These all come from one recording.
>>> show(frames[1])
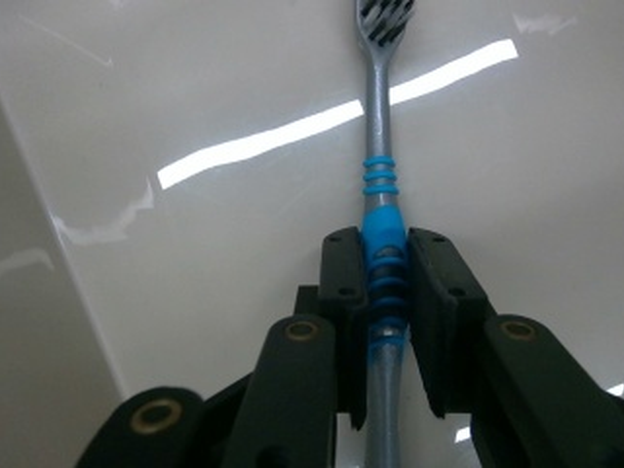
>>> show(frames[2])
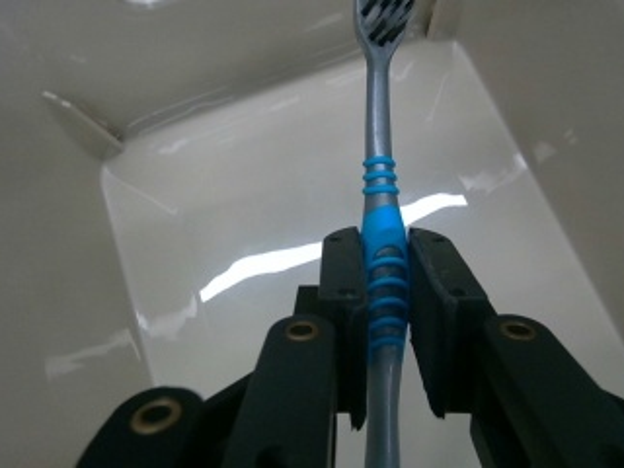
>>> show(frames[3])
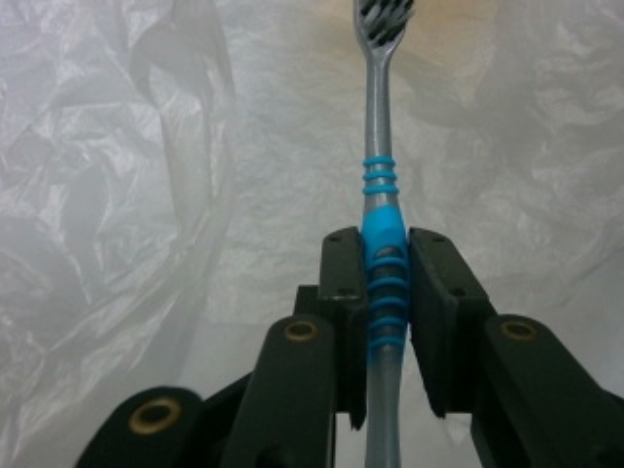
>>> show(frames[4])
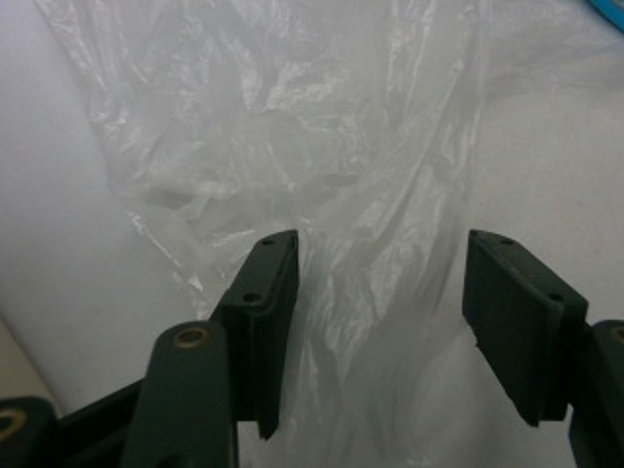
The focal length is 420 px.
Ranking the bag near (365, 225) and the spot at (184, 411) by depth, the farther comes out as the bag near (365, 225).
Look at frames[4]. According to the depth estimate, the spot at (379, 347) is 3.6 in from the camera.
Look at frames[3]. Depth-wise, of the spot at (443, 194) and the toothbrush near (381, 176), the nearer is the toothbrush near (381, 176).
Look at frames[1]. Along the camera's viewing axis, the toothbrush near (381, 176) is 3.6 in out.
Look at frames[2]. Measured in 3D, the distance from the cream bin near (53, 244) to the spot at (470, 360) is 5.2 in.
